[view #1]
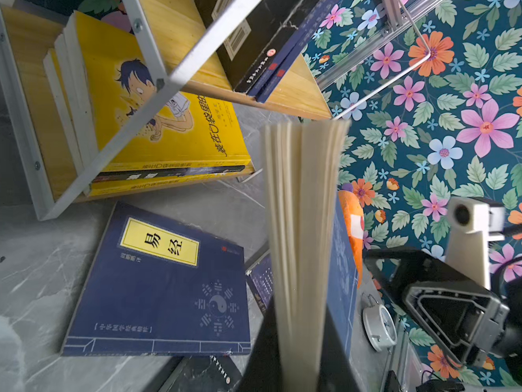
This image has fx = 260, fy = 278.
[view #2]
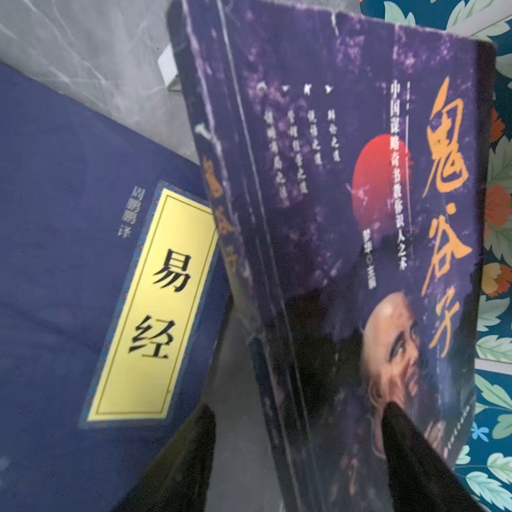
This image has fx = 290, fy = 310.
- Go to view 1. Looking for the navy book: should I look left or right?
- Left.
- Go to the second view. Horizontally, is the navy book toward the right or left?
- Right.
